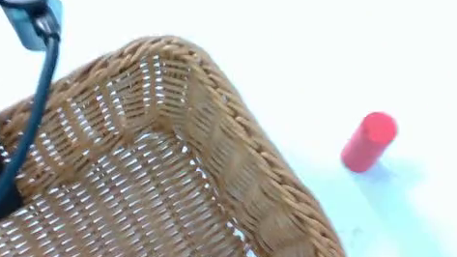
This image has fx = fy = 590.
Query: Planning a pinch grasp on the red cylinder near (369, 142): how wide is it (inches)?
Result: approximately 1.1 inches
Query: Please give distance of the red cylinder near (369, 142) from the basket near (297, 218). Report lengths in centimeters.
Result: approximately 14.0 centimeters
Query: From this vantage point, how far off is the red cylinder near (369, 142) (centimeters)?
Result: approximately 46.7 centimeters
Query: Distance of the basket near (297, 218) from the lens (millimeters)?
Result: approximately 362 millimeters
